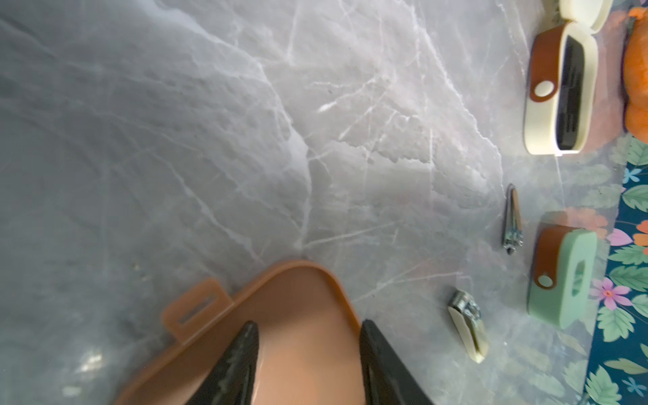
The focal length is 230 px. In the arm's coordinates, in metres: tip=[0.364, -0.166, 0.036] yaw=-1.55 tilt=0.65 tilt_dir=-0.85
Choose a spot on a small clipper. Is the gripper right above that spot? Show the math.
Small clipper: at (462, 307)
Spot straight below the gripper: (295, 312)
Error right in the picture ≈ 0.139 m
Error up in the picture ≈ -0.031 m, after correcting for the viewing angle (in raw pixels, the point is above the landing spot)
Picture right, in the arm's axes = (cos(yaw), sin(yaw)) = (cos(-1.55), sin(-1.55)) = (0.021, -1.000)
Picture up, in the arm's axes = (-sin(yaw), cos(yaw)) = (1.000, 0.021)
Move = error right · picture right + error up · picture up = 0.139 · (0.021, -1.000) + (-0.031) · (1.000, 0.021) = (-0.028, -0.140) m
Goal = tip + move = (0.364, -0.166) + (-0.028, -0.140) = (0.336, -0.306) m
Distance to move = √((-0.028)² + (-0.140)²) = 0.143 m
Lined up (within 0.02 m)? 0.143 ≥ 0.02, so no
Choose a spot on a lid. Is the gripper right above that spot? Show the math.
Lid: at (579, 14)
Spot straight below the gripper: (295, 312)
Error right in the picture ≈ 0.266 m
Error up in the picture ≈ 0.201 m
Picture right, in the arm's axes = (cos(yaw), sin(yaw)) = (cos(-1.55), sin(-1.55)) = (0.021, -1.000)
Picture up, in the arm's axes = (-sin(yaw), cos(yaw)) = (1.000, 0.021)
Move = error right · picture right + error up · picture up = 0.266 · (0.021, -1.000) + 0.201 · (1.000, 0.021) = (0.207, -0.262) m
Goal = tip + move = (0.364, -0.166) + (0.207, -0.262) = (0.571, -0.428) m
Distance to move = √(0.207² + (-0.262)²) = 0.334 m
Lined up (within 0.02 m)? 0.334 ≥ 0.02, so no
